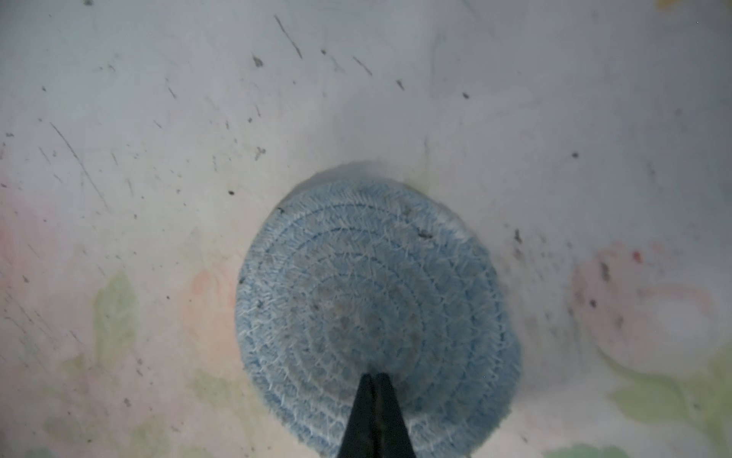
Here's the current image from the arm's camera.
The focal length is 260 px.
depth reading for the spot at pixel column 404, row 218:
90 millimeters
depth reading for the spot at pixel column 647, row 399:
83 millimeters
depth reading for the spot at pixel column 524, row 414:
92 millimeters
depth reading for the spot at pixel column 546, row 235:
85 millimeters
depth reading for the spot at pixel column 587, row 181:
81 millimeters
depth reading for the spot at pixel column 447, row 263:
89 millimeters
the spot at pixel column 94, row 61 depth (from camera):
116 millimeters
